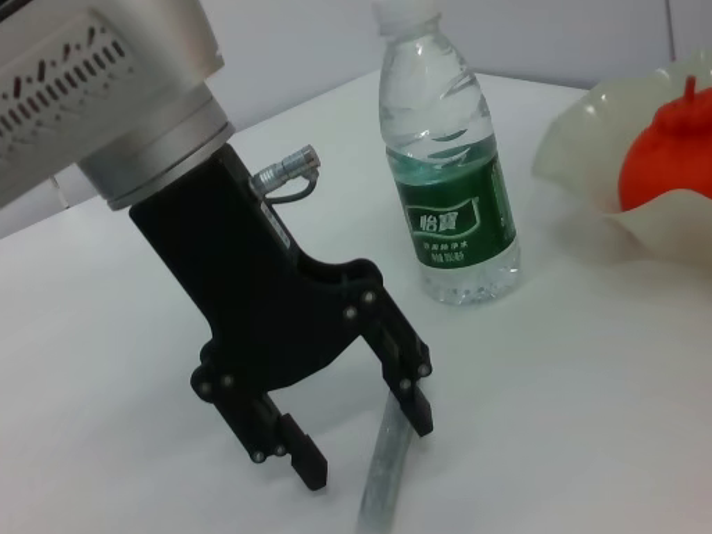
In this image, the depth of the surface at (146, 201) is roughly 29.7 cm.
Seen from the camera, the thin silvery art knife at (385, 490) lies at a depth of 37.3 cm.
The distance from the surface at (146, 201) to the thin silvery art knife at (385, 490) is 16.8 cm.
